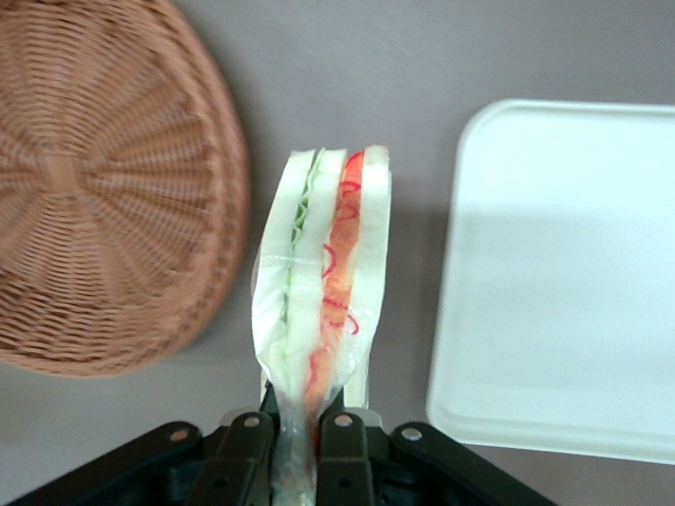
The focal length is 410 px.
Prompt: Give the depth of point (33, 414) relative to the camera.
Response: 38.7 centimeters

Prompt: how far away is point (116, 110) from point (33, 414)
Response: 30.5 centimeters

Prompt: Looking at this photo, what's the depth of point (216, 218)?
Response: 25.7 centimeters

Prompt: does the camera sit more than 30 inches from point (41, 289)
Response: No

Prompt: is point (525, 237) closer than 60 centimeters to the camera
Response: Yes

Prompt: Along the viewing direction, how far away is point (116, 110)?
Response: 28.1 centimeters

